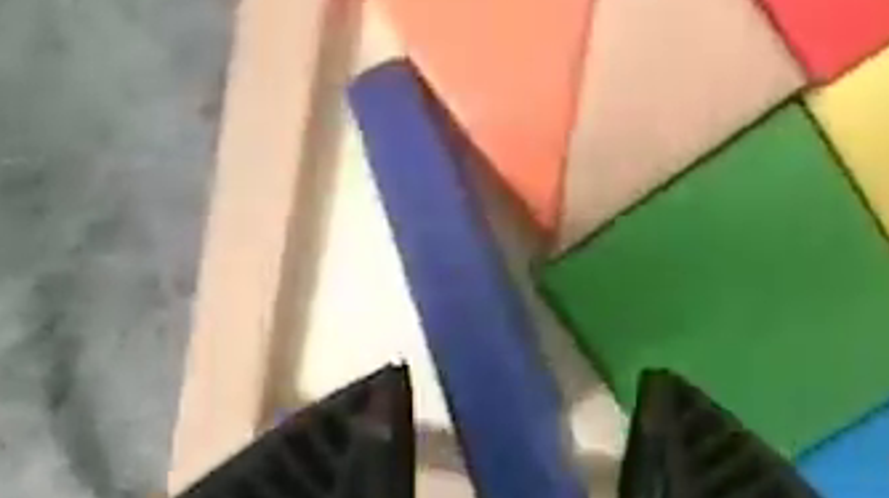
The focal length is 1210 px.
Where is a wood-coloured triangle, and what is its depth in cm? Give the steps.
Pixel: (690, 62)
Edges: (591, 30), (796, 64)
Apparent size = sqrt((796 - 591)^2 + (64 - 30)^2) = 208 px
Real size ≈ 2.4 cm
Distance from the camera = focal length * real size / apparent size = 1210 * 2.4 / 208 = 14.0 cm
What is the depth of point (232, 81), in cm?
14.1
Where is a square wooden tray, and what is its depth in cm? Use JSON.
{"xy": [302, 43], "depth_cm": 13.9}
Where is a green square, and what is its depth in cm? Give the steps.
Pixel: (757, 280)
Edges: (616, 393), (877, 227)
Apparent size = sqrt((877 - 616)^2 + (393 - 227)^2) = 309 px
Real size ≈ 3.6 cm
Distance from the camera = focal length * real size / apparent size = 1210 * 3.6 / 309 = 14.1 cm
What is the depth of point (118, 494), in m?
0.157
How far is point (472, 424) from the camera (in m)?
0.122
